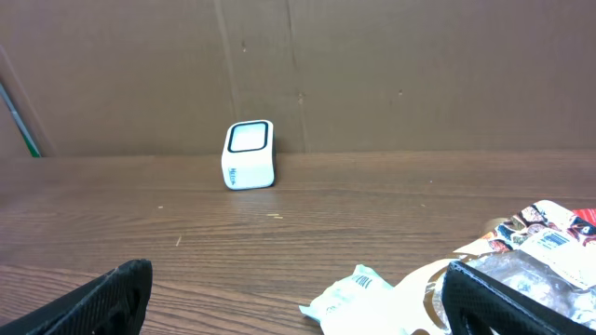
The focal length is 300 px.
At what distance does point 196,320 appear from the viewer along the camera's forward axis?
30.5 cm

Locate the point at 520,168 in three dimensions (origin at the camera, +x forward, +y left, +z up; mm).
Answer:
(494, -371, -4)

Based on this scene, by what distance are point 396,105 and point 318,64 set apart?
0.555ft

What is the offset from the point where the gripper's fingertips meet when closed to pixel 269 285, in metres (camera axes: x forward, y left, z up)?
(0.240, 0.028, -0.097)

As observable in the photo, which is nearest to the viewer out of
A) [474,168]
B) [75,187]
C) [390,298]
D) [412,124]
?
[390,298]

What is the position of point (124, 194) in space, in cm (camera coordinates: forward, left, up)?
(58.4, 33.2, -5.6)

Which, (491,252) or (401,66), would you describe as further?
(401,66)

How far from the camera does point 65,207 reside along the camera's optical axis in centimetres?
56.5

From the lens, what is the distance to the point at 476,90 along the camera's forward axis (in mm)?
528

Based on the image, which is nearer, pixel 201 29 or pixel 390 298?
pixel 390 298

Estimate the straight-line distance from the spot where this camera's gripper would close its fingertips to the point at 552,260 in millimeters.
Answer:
235

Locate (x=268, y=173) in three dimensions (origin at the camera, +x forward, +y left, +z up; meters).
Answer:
(0.531, 0.047, -0.013)

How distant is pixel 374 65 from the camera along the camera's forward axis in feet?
1.821

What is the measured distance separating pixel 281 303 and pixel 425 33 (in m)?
0.478

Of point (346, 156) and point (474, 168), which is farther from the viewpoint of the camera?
point (346, 156)

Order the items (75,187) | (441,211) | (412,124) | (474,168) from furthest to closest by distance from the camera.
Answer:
(75,187), (412,124), (474,168), (441,211)

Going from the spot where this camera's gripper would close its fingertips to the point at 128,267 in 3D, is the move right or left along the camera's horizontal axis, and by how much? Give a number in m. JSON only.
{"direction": "left", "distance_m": 0.046}

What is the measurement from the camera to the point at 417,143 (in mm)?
598

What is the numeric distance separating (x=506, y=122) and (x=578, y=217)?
33.7cm

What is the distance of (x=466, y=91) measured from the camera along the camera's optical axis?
53.2cm

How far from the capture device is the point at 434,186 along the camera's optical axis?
0.478 meters

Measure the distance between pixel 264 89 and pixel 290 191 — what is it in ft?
0.788

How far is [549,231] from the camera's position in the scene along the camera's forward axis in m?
0.249

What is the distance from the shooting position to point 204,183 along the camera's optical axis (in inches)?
22.98

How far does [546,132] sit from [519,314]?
0.616 m

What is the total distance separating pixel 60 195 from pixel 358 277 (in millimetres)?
629

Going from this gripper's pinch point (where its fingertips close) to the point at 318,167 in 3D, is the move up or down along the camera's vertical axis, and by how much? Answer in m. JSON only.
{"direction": "up", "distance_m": 0.033}
